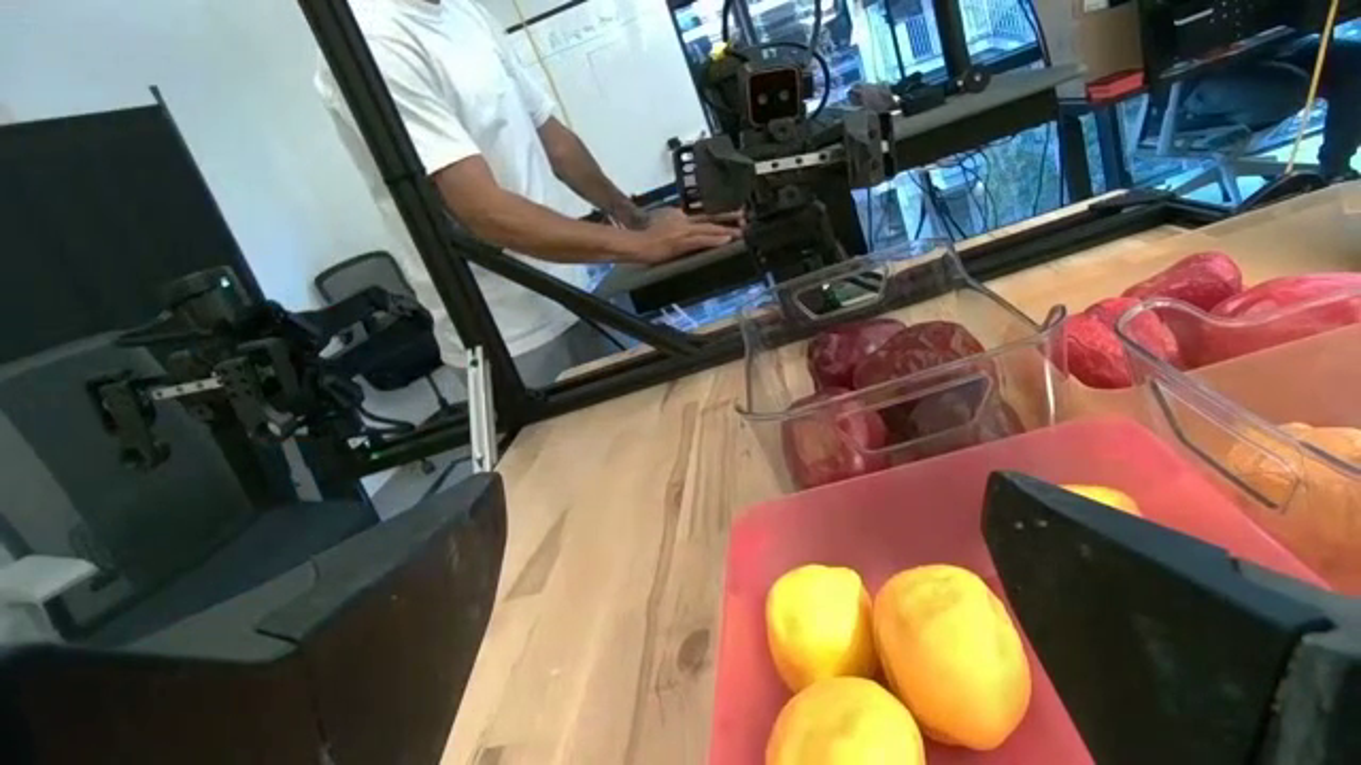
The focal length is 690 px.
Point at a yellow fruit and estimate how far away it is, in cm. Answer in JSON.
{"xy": [843, 725], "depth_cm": 22.7}
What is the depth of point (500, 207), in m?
0.896
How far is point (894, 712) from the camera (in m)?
0.232
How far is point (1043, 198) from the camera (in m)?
2.895
